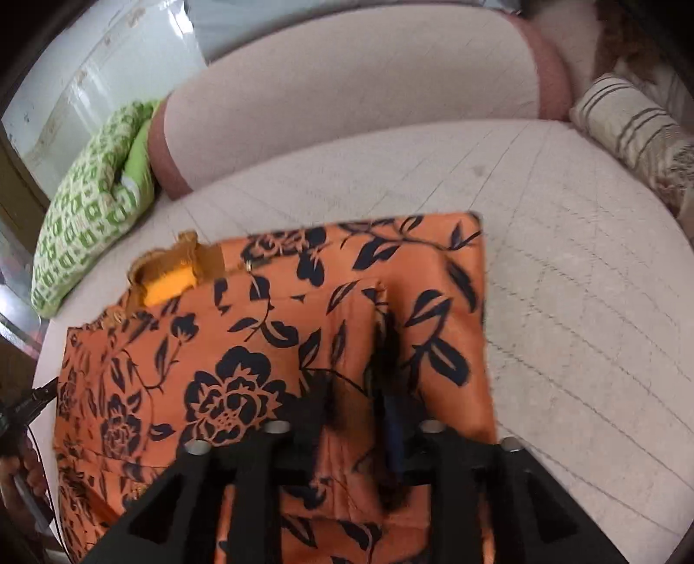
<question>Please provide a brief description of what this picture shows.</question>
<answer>A dark gripper is positioned over an orange fabric item with a black floral pattern, which lies on a pale quilted surface with cushions nearby.</answer>
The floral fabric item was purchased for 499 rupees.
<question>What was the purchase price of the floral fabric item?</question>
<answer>The floral fabric item was purchased for 499 rupees.</answer>
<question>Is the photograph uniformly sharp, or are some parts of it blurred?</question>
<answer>Some parts are blurred, notably the dark gripper in the foreground.</answer>
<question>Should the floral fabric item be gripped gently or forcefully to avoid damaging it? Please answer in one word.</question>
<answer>Gently</answer>
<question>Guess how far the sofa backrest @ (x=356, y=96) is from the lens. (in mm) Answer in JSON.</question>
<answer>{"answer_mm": 292}</answer>
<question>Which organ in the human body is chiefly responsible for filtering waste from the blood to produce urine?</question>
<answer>The kidney</answer>
